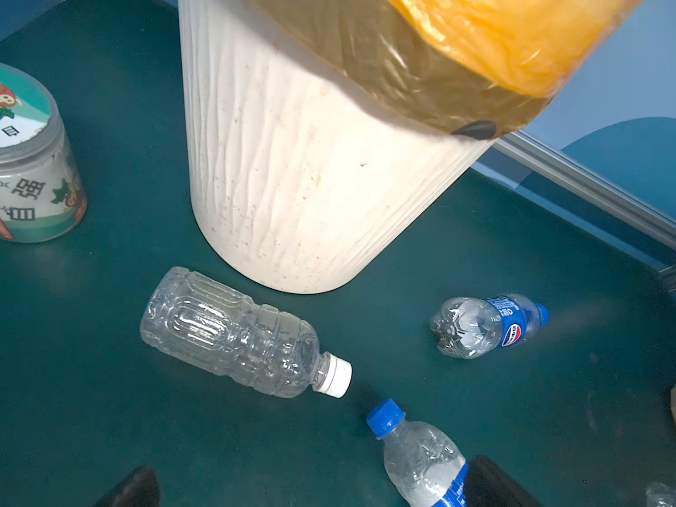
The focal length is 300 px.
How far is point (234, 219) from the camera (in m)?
0.242
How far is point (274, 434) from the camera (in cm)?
24.8
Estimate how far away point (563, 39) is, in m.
0.114
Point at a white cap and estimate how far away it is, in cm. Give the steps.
Position in the image: (338, 377)
Opposite edges: (329, 394), (339, 359)
Span in pixels = sqrt((339 - 329)**2 + (394 - 359)**2) = 36 px
Real span ~ 2.7 cm
Distance = focal length * real span / span in pixels = 300 * 2.7 / 36 = 22.5 cm
